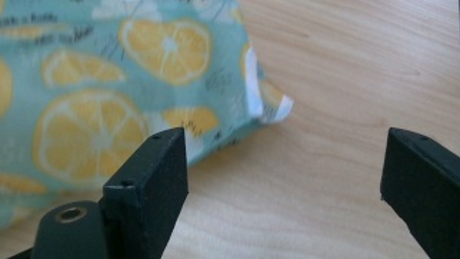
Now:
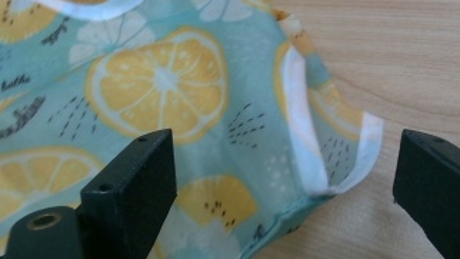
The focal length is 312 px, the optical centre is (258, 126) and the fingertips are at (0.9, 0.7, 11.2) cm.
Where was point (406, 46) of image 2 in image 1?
[312, 75]
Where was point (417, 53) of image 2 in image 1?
[318, 81]
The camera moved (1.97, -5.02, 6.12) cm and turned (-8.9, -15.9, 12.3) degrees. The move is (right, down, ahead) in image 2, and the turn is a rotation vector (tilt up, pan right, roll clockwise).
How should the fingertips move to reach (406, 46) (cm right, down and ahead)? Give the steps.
Same point in image 1: (312, 75)
Lens distortion: small
Without the rotation = (312, 75) rotated by (8.9, 15.9, -12.3) degrees = (392, -6)
Parallax in y = -6 − 46 = -52 px
Pixels from centre = -6 − 126 = -132 px
Depth = (focal length × move down − pixels from centre × move ahead) ÷ parallax = (312 × (-5.02) − (-132) × 6.12) ÷ (-52) = (-1566.24 − (-807.84)) ÷ (-52) = -758.4 ÷ (-52) = 14.6 cm
Right of the camera = (x − centre x) × depth ÷ focal length = (406 − 258) × 14.6 ÷ 312 = 6.9 cm
Down from the camera = (y − centre y) × depth ÷ focal length = (46 − 126) × 14.6 ÷ 312 = -3.7 cm
From the fingertips = (right, down, depth) − fingertips = (6.9, -3.7, 14.6) − (0.9, 0.7, 11.2) = (6.0, -4.4, 3.4) cm
Between the fingers? no
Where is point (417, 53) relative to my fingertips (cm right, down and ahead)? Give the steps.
Same point in image 1: (318, 81)
Lens distortion: small
Without the rotation = (318, 81) rotated by (8.9, 15.9, -12.3) degrees = (401, -1)
Parallax in y = -1 − 53 = -54 px
Pixels from centre = -1 − 126 = -127 px
Depth = (focal length × move down − pixels from centre × move ahead) ÷ parallax = (312 × (-5.02) − (-127) × 6.12) ÷ (-54) = (-1566.24 − (-777.24)) ÷ (-54) = -789 ÷ (-54) = 14.6 cm
Right of the camera = (x − centre x) × depth ÷ focal length = (417 − 258) × 14.6 ÷ 312 = 7.4 cm
Down from the camera = (y − centre y) × depth ÷ focal length = (53 − 126) × 14.6 ÷ 312 = -3.4 cm
From the fingertips = (right, down, depth) − fingertips = (7.4, -3.4, 14.6) − (0.9, 0.7, 11.2) = (6.5, -4.1, 3.4) cm
Between the fingers? no
